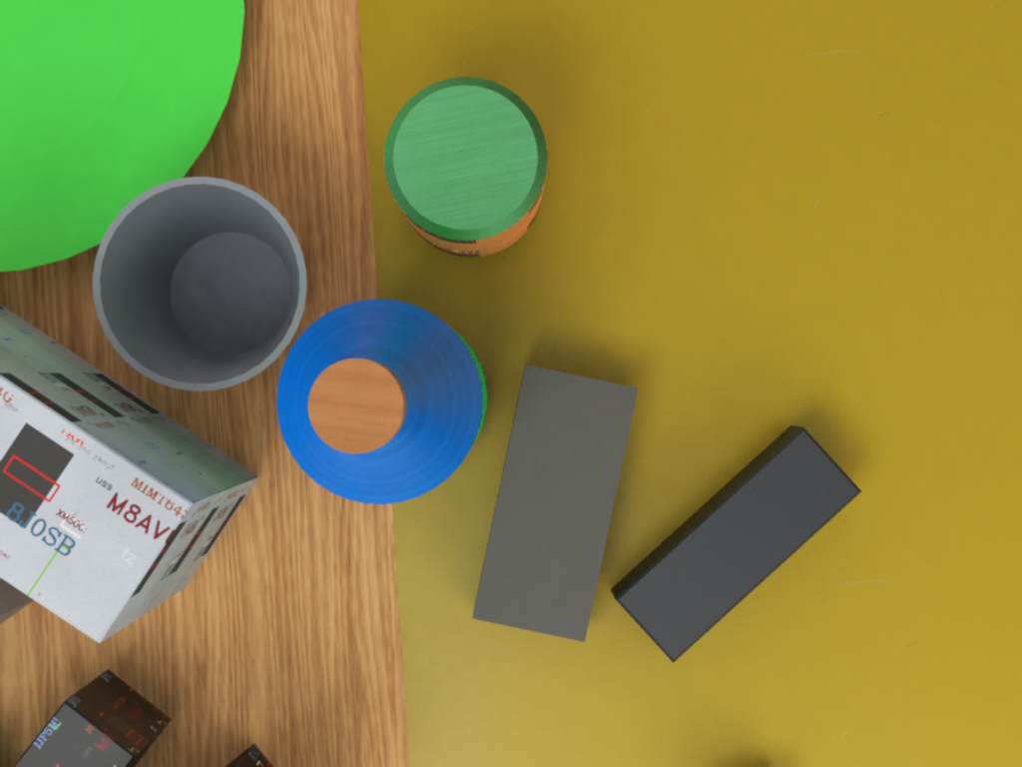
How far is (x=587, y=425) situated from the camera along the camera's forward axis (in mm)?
902

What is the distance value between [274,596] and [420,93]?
256mm

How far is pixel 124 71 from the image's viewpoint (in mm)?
936

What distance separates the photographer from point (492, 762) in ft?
3.089

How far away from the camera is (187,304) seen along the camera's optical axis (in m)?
0.936

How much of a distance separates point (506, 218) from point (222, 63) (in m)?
0.180

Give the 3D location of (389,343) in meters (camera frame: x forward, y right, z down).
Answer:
(0.717, -0.043, -0.014)

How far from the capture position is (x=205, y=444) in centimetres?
92.5

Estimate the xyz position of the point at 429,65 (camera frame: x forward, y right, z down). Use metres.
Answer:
(0.941, -0.037, -0.146)

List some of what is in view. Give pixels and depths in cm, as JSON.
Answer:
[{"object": "bottle", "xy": [380, 400], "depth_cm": 63.9}]

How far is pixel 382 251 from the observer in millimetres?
941

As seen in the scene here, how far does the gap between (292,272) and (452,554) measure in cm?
15.2

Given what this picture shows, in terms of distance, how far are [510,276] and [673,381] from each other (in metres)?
0.089

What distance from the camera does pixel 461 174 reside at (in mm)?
819

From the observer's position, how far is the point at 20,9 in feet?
3.070
